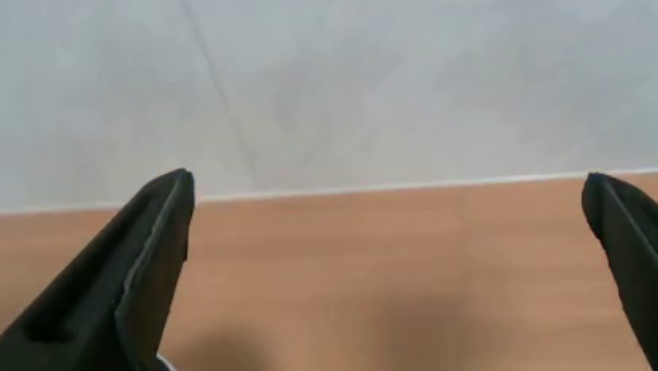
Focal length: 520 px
[request] Pixel <545, 365> is how far from pixel <383, 309>?
[A] 0.188m
[B] 0.368m
[reply] [A]
[request] Along the viewing direction, how far away is pixel <377, 266>?
[A] 0.348m
[B] 0.183m
[C] 0.096m
[D] 0.663m
[reply] [D]
[request] What is the distance between the camera and pixel <383, 309>?
[A] 0.604m
[B] 0.298m
[reply] [A]
[request] How far is pixel <545, 365> from me, looking through this camera?
[A] 0.245m
[B] 1.000m
[C] 0.495m
[reply] [C]
[request] From where this photo was taken, how far away is pixel <401, 77>?
[A] 1.156m
[B] 0.663m
[reply] [B]
